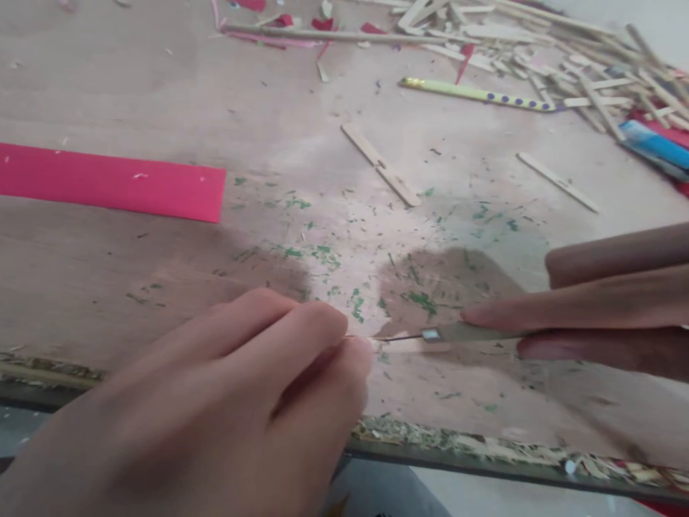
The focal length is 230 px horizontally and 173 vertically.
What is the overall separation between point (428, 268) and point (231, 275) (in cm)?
12.1

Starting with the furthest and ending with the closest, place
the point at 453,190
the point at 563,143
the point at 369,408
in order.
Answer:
the point at 563,143
the point at 453,190
the point at 369,408

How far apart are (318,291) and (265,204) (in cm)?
7.4

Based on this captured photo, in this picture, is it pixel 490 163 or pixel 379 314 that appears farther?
pixel 490 163

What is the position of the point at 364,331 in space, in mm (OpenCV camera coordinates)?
(10, 53, 133)

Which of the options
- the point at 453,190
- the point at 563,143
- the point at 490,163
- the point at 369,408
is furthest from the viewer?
the point at 563,143

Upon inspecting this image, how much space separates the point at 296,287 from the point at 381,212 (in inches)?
3.37

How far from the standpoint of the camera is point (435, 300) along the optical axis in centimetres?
15.7

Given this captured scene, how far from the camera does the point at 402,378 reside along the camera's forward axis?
0.136 metres

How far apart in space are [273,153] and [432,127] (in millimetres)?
133

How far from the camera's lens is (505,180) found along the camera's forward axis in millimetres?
210

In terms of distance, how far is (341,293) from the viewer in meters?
0.135

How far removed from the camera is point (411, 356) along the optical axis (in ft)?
0.465

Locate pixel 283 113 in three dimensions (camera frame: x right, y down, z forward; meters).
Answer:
(-0.042, -0.130, 0.151)

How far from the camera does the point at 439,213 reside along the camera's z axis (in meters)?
0.178

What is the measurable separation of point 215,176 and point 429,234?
143 millimetres

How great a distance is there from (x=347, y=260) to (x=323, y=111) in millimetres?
142

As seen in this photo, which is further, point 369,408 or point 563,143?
point 563,143

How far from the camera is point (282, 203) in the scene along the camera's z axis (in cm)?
13.5

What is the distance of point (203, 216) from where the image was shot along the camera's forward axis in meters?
0.114

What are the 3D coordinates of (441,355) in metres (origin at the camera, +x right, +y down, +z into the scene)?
(0.053, 0.073, 0.148)

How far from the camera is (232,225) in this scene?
0.119 metres
